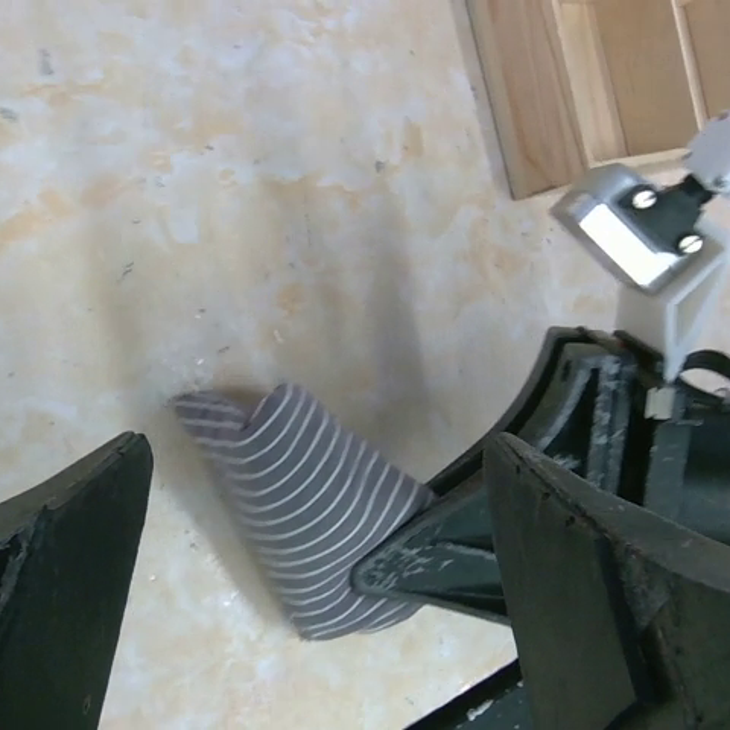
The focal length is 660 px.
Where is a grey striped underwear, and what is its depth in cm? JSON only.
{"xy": [320, 498], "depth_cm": 23.2}
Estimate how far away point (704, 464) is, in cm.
20.9
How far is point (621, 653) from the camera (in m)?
0.082
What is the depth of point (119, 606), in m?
0.126
